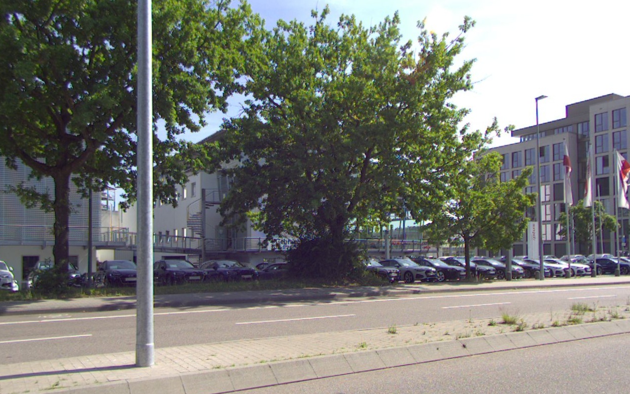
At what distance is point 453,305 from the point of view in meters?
13.0

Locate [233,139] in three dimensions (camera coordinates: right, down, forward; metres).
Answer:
(-3.39, -2.25, 20.38)

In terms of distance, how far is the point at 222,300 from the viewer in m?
14.9

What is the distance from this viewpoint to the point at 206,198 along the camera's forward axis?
41011 mm

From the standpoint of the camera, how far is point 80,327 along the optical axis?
8779mm

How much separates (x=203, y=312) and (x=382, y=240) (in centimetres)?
3135

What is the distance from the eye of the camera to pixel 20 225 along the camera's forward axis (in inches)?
1221

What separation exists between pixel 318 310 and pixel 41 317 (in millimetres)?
6380

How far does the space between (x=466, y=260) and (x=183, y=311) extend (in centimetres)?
2078

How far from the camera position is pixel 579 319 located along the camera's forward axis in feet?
28.5

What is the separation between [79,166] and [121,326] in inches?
424

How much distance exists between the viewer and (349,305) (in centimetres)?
1333

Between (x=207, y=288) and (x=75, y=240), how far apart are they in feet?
61.2

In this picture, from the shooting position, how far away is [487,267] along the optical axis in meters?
31.9

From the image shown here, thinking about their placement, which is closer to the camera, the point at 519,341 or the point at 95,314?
the point at 519,341

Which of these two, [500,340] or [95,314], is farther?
[95,314]

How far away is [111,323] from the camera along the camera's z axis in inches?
364

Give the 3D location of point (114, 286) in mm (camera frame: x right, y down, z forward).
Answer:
(-7191, 3049, 16900)

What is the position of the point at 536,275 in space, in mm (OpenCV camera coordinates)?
(12598, 4358, 29523)

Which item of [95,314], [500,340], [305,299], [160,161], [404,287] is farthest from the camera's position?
[404,287]

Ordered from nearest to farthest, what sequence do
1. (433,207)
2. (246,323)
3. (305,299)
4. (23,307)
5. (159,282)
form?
(246,323)
(23,307)
(305,299)
(159,282)
(433,207)

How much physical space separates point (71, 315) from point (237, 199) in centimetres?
1145

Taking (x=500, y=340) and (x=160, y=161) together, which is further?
(x=160, y=161)
